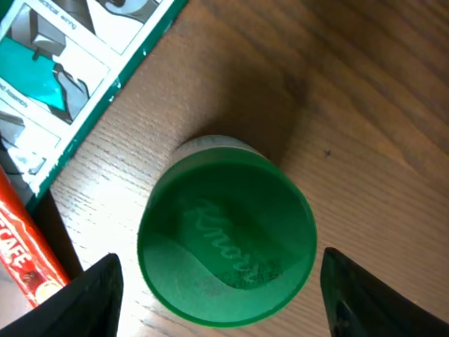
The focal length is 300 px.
TCP delta to the green-lidded jar: Right by 0.5 centimetres / up by 0.4 centimetres / forward by 1.7 centimetres
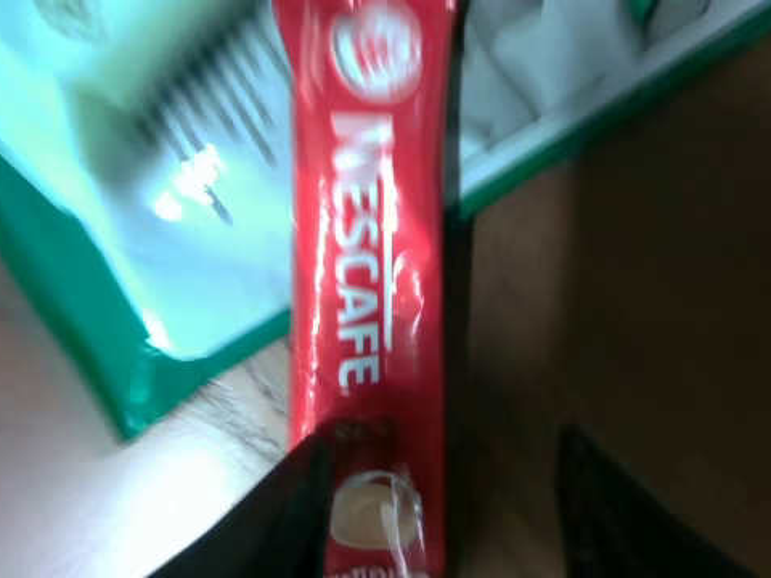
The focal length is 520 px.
TCP delta to the packet at (365, 45): Left by 1.1 centimetres / up by 7.2 centimetres / forward by 2.3 centimetres
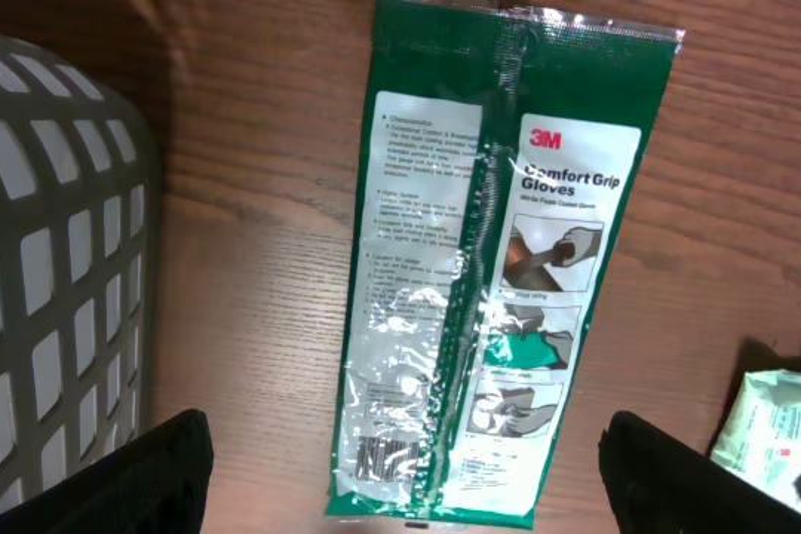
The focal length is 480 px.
TCP delta to the packet at (515, 91): Right by 5.4 centimetres / up by 4.7 centimetres / forward by 16.8 centimetres
